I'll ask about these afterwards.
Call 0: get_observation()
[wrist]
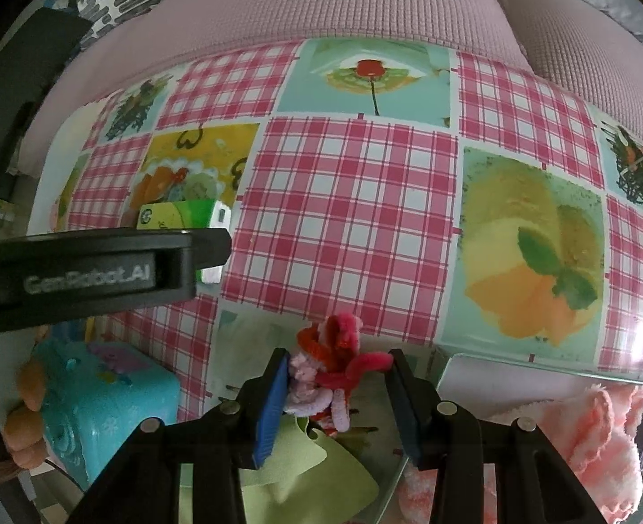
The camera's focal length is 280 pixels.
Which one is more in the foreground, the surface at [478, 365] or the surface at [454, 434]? the surface at [454, 434]
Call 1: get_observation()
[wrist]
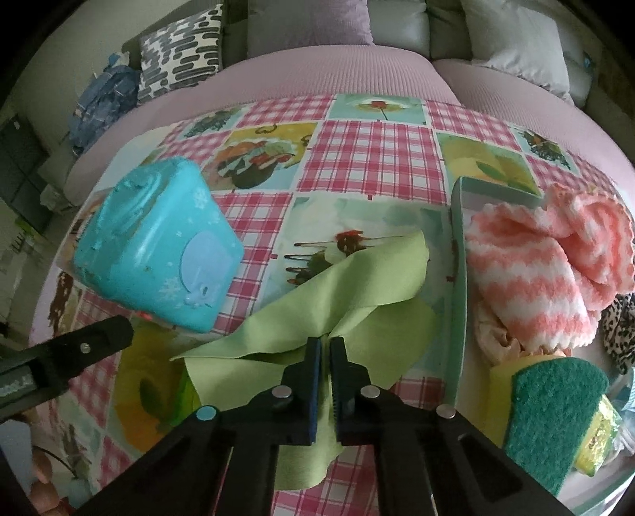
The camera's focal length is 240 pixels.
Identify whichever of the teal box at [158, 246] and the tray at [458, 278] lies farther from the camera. the tray
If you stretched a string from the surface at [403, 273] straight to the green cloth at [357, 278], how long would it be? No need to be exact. approximately 1 inch
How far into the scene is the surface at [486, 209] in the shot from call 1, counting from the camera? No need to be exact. approximately 4 inches
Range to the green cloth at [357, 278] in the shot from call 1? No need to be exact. approximately 5 inches
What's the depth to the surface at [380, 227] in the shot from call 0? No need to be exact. approximately 6 inches
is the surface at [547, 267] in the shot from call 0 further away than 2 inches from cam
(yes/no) yes
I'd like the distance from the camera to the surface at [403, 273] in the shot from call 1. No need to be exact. approximately 5 inches
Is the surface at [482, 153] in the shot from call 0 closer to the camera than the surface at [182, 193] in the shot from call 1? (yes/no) no
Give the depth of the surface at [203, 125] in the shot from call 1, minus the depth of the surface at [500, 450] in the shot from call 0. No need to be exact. 9 inches
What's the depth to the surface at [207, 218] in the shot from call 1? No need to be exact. approximately 5 inches
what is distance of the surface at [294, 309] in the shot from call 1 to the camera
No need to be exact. approximately 5 inches
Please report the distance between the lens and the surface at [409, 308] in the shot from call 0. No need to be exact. approximately 5 inches
